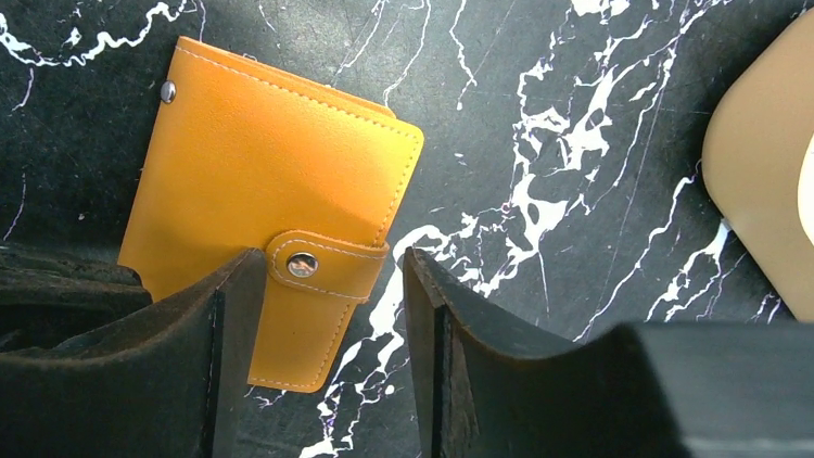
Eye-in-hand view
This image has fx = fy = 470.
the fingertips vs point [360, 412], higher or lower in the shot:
higher
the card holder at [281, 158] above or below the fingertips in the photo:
above
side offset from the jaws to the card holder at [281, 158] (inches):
left by 0.5
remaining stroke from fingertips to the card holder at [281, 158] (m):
0.016
